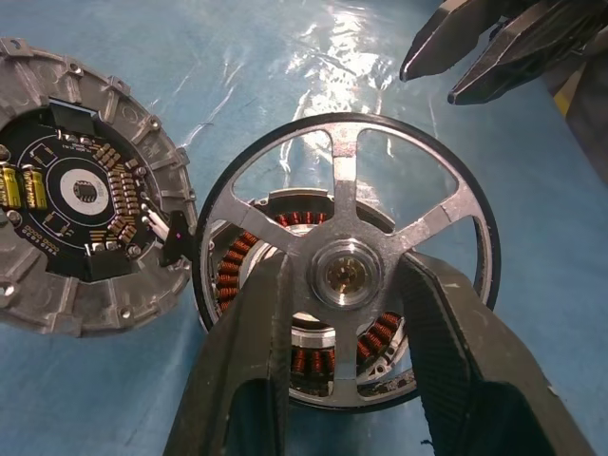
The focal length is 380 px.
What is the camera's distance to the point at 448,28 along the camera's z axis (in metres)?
0.146

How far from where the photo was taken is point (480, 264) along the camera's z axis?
0.092 m

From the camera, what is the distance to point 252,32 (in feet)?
1.151

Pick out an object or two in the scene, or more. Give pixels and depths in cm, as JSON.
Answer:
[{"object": "spoked rotor", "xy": [347, 181], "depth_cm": 9.4}]

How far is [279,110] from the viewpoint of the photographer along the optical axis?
27.2 centimetres

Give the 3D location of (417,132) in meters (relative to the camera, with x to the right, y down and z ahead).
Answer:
(0.027, -0.024, 0.091)

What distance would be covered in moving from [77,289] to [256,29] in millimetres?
330

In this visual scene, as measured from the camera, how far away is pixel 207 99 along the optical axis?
270 millimetres

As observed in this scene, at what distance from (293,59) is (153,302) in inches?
10.71

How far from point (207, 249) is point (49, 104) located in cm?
6.8

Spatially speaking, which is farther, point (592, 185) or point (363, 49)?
point (363, 49)

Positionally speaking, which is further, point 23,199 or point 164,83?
point 164,83

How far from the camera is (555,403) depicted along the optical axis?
54 mm

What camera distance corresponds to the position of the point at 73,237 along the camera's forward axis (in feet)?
0.356

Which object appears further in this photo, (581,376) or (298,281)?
(581,376)

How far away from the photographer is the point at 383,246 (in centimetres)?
9.5

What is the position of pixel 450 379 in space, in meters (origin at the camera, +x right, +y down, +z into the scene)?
(0.025, 0.026, 0.063)

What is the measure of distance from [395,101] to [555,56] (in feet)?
0.545
